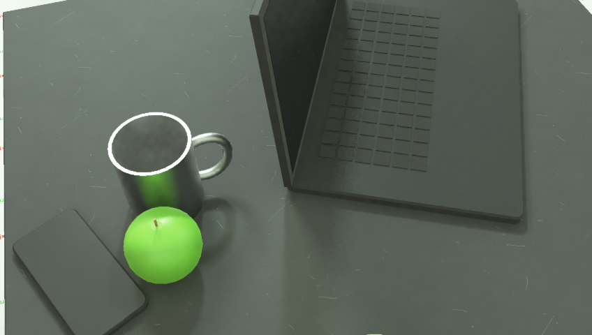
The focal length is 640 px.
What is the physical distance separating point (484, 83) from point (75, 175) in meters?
0.465

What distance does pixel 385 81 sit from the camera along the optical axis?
0.732 m

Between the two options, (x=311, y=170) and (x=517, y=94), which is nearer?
(x=311, y=170)

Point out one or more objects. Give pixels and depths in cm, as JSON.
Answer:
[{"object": "mug", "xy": [157, 152], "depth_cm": 64.3}, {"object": "phone", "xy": [80, 276], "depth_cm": 58.8}, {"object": "laptop", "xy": [396, 102], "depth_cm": 71.0}]

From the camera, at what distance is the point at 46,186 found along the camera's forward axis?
26.10 inches

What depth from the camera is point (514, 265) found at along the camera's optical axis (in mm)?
594

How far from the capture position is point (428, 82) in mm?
730

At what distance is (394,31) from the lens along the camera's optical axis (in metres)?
0.784

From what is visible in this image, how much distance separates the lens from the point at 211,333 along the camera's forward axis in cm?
55.9

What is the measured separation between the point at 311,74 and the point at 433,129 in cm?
14.5

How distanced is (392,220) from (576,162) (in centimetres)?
21.1

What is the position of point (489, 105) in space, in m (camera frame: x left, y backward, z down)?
(-0.214, -0.706, -0.069)

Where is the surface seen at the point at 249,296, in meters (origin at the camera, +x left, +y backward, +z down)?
(0.042, -0.580, 0.118)

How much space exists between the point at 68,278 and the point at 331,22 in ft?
1.431

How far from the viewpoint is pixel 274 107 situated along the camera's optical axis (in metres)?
0.555

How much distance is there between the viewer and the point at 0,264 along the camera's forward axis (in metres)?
1.502

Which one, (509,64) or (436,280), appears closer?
(436,280)
